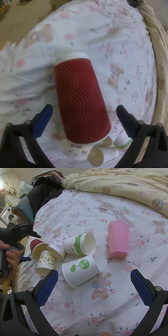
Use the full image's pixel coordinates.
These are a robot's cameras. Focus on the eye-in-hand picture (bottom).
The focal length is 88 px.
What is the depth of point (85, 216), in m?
0.39
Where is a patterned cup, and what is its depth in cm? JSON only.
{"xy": [58, 247], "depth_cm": 24.8}
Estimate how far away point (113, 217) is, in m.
0.33
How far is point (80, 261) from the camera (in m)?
0.20
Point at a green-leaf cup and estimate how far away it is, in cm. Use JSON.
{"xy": [80, 243], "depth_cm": 22.3}
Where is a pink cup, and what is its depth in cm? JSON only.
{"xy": [118, 241], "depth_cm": 21.5}
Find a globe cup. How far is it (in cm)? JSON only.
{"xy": [80, 270], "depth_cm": 19.0}
